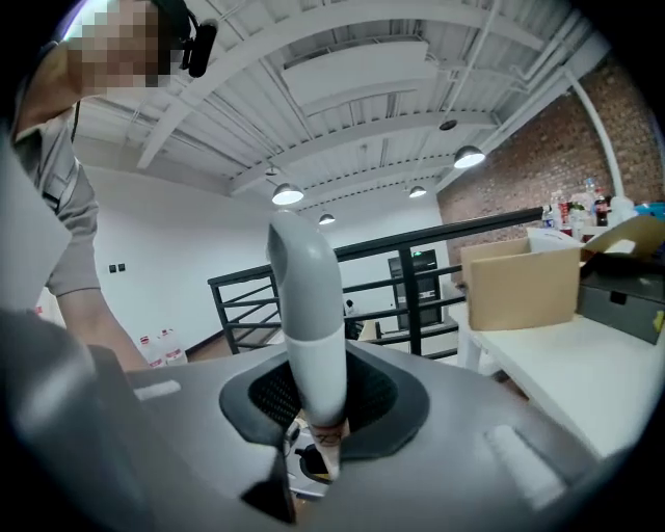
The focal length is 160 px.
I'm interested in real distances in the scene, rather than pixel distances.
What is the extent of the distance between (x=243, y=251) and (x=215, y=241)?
2.447 feet

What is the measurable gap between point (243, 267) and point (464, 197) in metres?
6.19

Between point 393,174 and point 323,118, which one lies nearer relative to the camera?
point 323,118

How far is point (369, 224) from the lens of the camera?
5814mm

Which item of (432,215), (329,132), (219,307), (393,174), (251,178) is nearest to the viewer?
(219,307)

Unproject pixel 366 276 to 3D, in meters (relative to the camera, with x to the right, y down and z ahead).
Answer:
(1.485, 0.570, 6.081)

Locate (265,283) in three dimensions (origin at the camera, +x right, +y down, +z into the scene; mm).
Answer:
(-1634, 535, 3880)

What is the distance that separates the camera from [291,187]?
7.382 feet

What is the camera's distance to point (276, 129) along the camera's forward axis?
1.94m

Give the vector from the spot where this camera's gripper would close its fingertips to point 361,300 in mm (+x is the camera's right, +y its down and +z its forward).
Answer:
(1313, 1494, 6046)

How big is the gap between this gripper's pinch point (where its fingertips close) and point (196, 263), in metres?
2.96

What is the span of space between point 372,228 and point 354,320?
541.9cm

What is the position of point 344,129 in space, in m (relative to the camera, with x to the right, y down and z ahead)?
(0.271, -2.287, 2.211)

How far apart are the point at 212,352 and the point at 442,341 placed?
649.1 cm

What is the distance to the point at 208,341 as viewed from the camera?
203.5 cm

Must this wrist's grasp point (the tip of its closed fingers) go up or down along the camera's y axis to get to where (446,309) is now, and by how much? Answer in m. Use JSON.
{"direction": "down", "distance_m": 1.868}

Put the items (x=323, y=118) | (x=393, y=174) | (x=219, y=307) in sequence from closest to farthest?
(x=219, y=307)
(x=323, y=118)
(x=393, y=174)

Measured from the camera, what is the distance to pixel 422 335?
781mm

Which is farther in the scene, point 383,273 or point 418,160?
point 383,273

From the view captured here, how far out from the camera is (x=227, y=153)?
6.851 ft

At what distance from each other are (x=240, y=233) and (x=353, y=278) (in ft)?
14.40

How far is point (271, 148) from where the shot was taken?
234.5 centimetres

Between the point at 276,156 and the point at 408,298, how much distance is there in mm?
3165

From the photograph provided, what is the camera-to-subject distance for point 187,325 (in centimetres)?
177.9

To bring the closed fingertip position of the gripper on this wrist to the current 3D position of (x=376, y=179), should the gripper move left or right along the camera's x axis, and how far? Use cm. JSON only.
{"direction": "right", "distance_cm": 135.5}

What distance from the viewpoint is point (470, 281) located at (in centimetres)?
24.0

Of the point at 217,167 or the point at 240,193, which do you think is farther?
the point at 240,193
